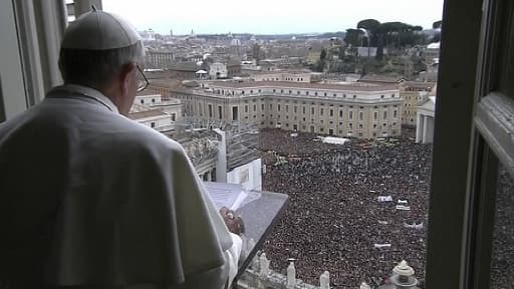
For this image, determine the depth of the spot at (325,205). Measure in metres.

3.412 metres

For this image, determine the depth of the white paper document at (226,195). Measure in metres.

3.370 metres

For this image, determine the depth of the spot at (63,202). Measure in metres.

2.592 metres

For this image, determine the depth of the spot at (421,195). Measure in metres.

3.083 metres

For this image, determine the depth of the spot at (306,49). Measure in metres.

3.360 metres

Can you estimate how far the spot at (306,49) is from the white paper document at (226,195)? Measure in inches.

31.6 inches

